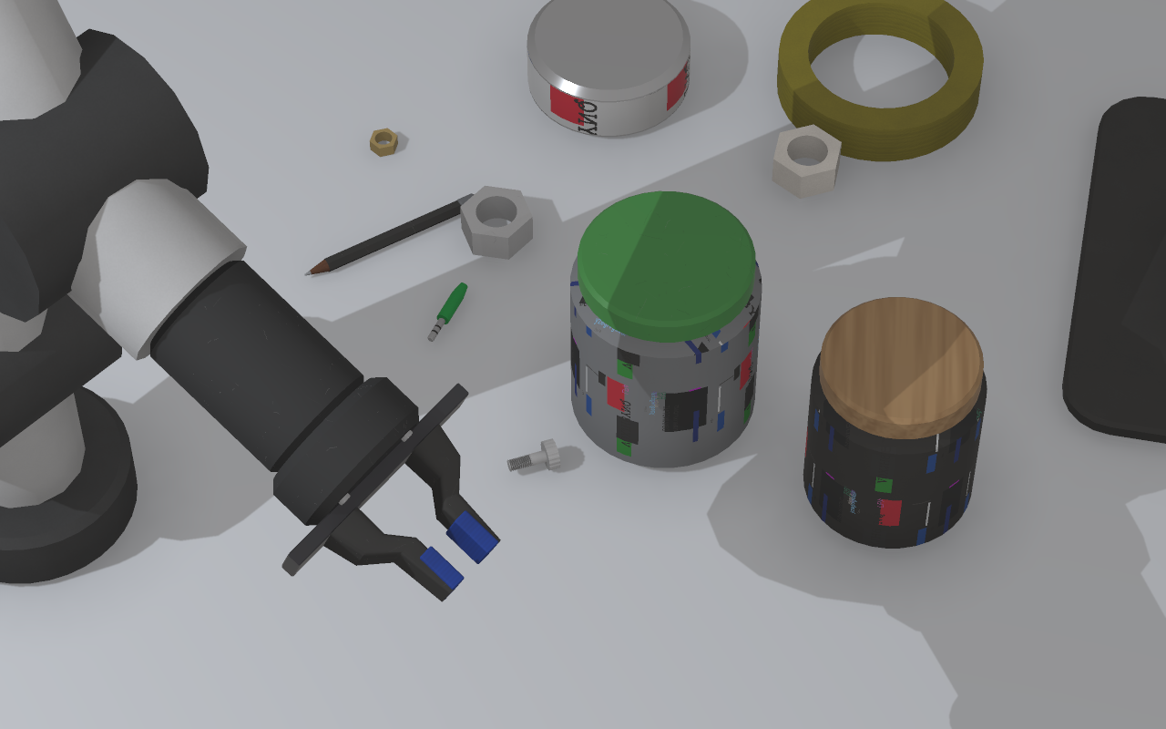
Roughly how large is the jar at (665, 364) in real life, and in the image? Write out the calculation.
Actual size ≈ 13.2 cm
Opposite edges: (665, 191), (665, 467)
Size in the image = 467 - 191 = 276 px
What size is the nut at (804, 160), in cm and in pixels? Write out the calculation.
Actual size ≈ 3.3 cm
Opposite edges: (773, 158), (838, 164)
Size in the image = sqrt((838 - 773)^2 + (164 - 158)^2) = 65 px
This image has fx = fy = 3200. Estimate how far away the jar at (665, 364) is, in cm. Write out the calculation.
Distance from the camera = focal length * actual size / size in the image = 3200 * 13.2 / 276 = 153.0 cm
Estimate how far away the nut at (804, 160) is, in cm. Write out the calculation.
Distance from the camera = focal length * actual size / size in the image = 3200 * 3.3 / 65 = 162.5 cm
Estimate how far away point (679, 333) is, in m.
1.45
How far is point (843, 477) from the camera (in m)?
1.46
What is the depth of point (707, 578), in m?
1.49
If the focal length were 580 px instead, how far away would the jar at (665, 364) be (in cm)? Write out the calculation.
Distance from the camera = focal length * actual size / size in the image = 580 * 13.2 / 276 = 27.7 cm
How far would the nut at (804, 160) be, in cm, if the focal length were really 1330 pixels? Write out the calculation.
Distance from the camera = focal length * actual size / size in the image = 1330 * 3.3 / 65 = 67.5 cm
